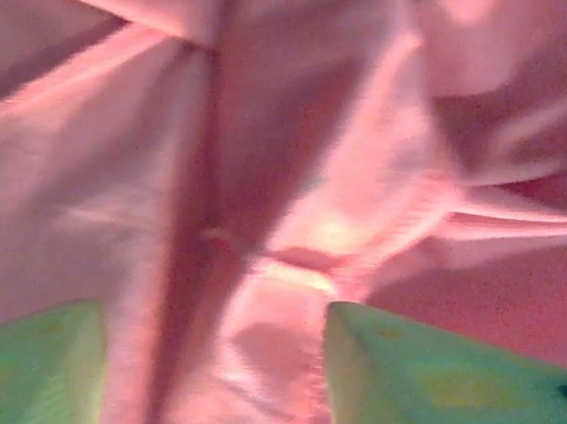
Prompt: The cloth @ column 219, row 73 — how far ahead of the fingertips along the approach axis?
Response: 0.097 m

